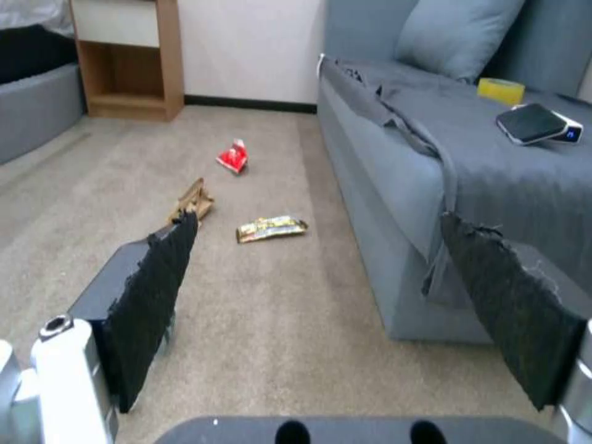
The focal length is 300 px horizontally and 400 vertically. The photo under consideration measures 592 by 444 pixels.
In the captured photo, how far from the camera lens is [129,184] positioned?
1.030m

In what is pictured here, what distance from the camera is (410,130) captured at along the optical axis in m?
0.591

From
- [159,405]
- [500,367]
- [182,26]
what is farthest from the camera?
[182,26]

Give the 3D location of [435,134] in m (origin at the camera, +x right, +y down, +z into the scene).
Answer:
(0.243, -0.119, 0.529)

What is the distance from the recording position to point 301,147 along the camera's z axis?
144.6cm

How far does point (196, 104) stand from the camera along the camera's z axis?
185.7cm

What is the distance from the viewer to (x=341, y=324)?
25.41 inches

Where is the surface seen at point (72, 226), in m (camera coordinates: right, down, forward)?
(-0.621, 0.004, 0.821)

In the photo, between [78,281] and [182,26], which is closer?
[78,281]

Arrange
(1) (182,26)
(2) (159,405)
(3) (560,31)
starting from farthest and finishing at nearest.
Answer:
(1) (182,26) > (3) (560,31) > (2) (159,405)

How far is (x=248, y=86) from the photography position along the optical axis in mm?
1847

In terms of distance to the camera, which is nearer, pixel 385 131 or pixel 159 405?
pixel 159 405

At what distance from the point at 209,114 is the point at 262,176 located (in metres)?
0.766

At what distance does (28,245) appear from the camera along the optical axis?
0.748 meters

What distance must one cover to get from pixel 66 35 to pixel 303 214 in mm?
1365

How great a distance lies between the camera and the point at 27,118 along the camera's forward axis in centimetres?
113.3

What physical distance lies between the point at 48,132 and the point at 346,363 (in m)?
1.398

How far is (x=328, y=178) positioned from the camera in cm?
120.1

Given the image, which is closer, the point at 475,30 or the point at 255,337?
the point at 255,337

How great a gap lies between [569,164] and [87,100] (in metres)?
1.855

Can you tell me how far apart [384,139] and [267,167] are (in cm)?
68.7

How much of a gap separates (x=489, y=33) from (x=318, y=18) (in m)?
0.973

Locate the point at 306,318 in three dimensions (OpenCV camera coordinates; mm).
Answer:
(20, 152, 649)
